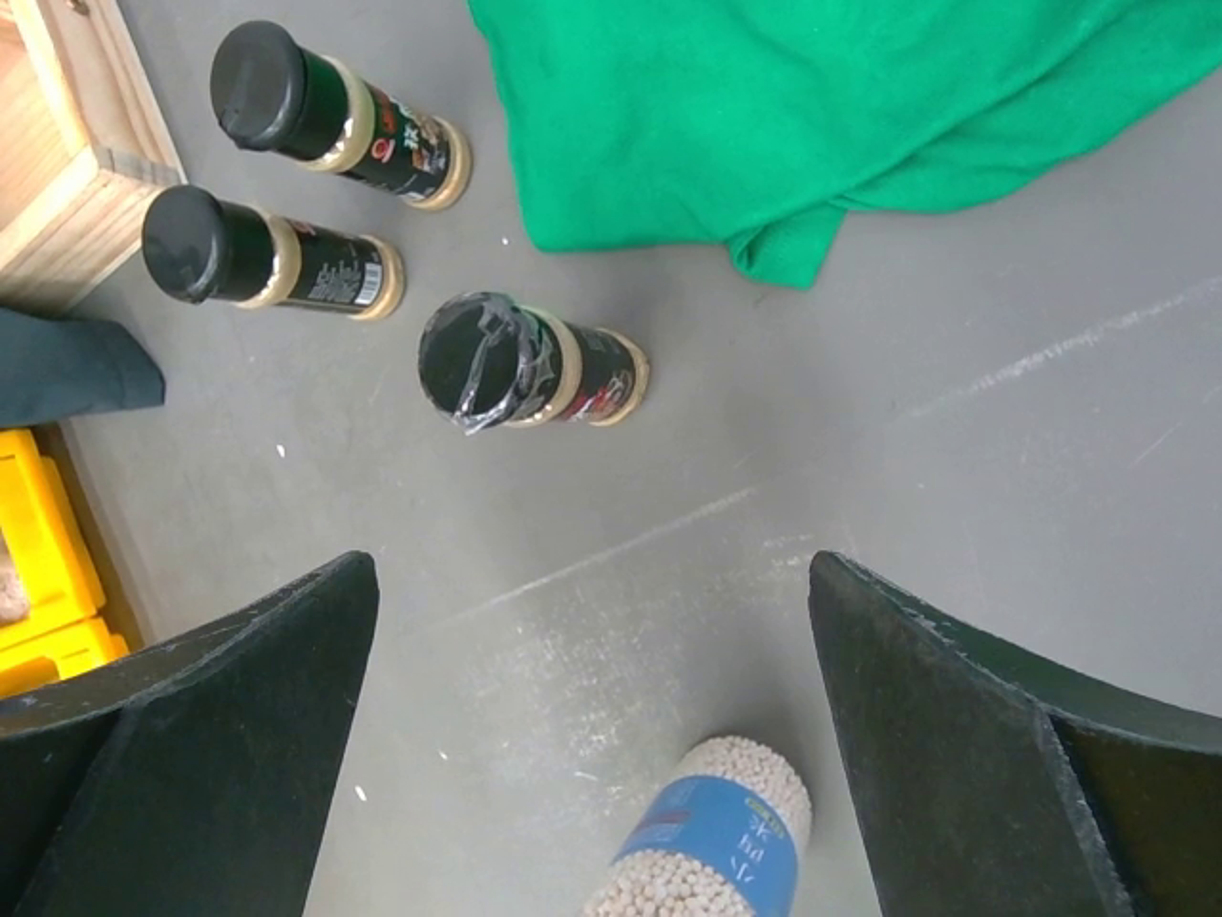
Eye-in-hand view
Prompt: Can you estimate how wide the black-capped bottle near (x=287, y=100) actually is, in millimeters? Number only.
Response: 37

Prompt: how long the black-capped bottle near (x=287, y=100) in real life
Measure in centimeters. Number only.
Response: 10.8

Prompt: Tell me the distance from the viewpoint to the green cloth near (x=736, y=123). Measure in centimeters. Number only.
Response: 27.2

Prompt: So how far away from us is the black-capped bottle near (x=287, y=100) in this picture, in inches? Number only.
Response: 9.6

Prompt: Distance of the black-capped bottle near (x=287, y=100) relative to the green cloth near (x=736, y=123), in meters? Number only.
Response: 0.155

